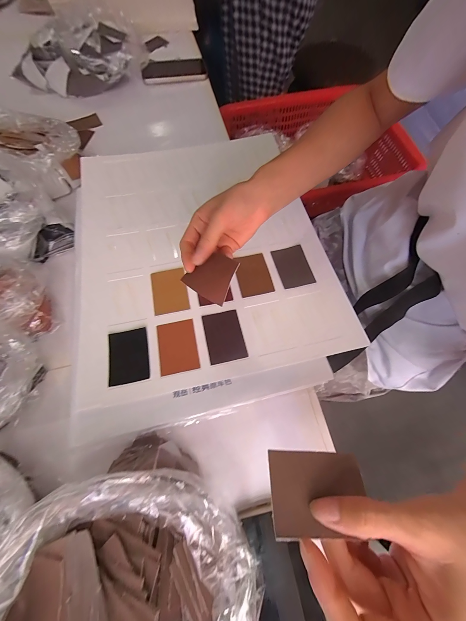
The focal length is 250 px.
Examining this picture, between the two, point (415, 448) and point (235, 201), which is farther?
point (415, 448)

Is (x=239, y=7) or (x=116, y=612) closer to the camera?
(x=116, y=612)

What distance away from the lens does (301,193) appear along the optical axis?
1.053 ft

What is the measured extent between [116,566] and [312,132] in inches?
18.99

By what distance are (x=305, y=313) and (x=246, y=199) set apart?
16.3 cm

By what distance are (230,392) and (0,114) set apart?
24.41 inches

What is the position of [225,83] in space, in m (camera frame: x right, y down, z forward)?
(-0.026, -0.817, 0.889)

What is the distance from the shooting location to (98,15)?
559 millimetres

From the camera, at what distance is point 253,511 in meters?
0.265

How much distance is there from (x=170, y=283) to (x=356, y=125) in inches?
12.52

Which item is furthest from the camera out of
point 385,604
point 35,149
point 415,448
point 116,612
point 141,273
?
point 415,448

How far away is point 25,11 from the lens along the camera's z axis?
28.22 inches

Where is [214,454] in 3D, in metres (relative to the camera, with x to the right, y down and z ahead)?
(-0.022, 0.169, 0.290)

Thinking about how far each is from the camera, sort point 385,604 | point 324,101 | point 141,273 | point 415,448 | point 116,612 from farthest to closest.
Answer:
point 415,448
point 324,101
point 141,273
point 116,612
point 385,604

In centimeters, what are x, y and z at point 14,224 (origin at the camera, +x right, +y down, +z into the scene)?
(-29.2, -11.5, 33.1)

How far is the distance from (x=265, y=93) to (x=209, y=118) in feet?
1.117

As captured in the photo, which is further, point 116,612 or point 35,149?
point 35,149

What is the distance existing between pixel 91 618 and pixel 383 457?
1175 millimetres

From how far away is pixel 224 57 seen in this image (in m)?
0.836

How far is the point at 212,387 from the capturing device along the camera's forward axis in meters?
0.295

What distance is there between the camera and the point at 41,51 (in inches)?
21.77

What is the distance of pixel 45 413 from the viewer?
0.312 meters

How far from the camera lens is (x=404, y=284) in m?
0.322
